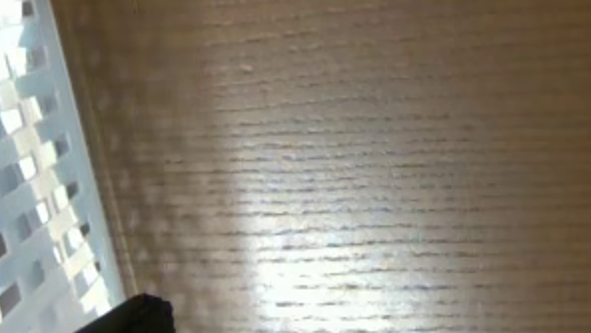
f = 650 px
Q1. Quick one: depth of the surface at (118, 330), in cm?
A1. 8.8

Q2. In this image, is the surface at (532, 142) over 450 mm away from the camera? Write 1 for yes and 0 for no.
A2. 0

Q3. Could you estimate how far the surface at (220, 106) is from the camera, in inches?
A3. 8.1

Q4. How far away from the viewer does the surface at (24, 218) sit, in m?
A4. 0.195

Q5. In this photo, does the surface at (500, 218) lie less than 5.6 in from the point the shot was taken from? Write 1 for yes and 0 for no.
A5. 0

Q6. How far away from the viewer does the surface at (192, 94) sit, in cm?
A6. 20.7

